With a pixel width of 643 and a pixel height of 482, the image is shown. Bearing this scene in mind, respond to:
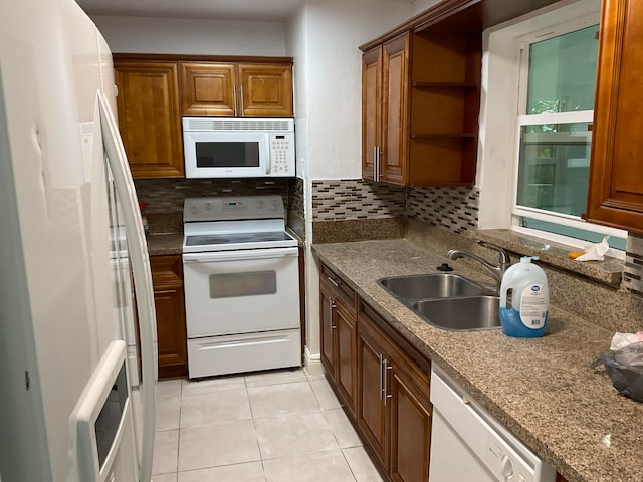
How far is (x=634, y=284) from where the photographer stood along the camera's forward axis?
5.61 feet

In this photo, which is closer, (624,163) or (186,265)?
(624,163)

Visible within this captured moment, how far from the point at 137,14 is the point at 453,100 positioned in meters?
2.21

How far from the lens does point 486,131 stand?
2.62 metres

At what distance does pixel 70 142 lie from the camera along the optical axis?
2.53 ft

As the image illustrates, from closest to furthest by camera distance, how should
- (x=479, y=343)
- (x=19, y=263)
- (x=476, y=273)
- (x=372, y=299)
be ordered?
(x=19, y=263)
(x=479, y=343)
(x=372, y=299)
(x=476, y=273)

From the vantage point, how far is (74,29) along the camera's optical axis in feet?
2.75

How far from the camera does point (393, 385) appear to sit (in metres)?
2.13

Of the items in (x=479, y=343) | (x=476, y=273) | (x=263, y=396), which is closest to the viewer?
(x=479, y=343)

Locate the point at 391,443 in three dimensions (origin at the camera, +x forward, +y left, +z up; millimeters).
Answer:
(2180, -291, -843)

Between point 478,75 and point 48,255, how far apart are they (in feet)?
7.98

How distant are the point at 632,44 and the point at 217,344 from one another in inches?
112

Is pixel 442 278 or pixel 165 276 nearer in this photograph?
pixel 442 278

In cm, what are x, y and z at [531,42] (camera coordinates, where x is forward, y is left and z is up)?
(254, -102, 96)

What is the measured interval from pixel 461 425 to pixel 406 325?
1.42 ft

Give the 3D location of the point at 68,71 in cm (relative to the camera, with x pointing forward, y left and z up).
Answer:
(80, 38, 26)

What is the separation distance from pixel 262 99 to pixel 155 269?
4.37 ft

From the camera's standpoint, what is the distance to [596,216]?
1.40 metres

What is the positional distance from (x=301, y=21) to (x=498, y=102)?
1.35m

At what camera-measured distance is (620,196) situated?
133 centimetres

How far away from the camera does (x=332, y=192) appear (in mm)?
3357

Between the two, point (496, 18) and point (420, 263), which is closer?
point (496, 18)

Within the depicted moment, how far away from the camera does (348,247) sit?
3.29 meters
